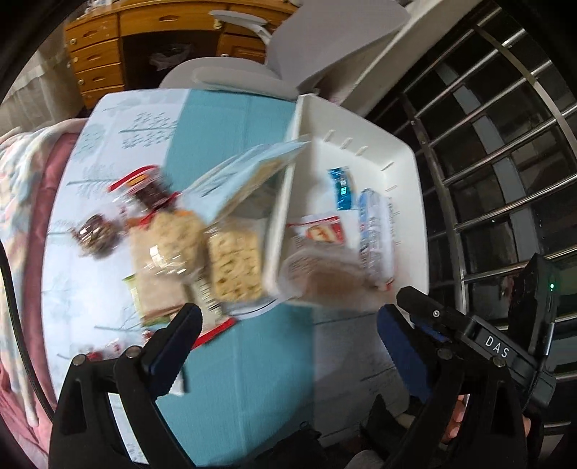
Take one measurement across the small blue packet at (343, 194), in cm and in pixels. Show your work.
Physical size: about 7.8 cm
Edge pixels: (337, 167), (347, 210)
Size in the image = sqrt((347 - 337)^2 + (210 - 167)^2) = 44 px
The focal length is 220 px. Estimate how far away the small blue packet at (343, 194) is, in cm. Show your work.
Distance from the camera = focal length * physical size / size in the image = 220 * 7.8 / 44 = 39.0 cm
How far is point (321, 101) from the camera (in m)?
0.31
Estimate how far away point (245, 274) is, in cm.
25.9
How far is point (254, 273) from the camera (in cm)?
26.2
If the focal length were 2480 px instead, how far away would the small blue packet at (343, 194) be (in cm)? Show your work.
Distance from the camera = focal length * physical size / size in the image = 2480 * 7.8 / 44 = 439.6 cm
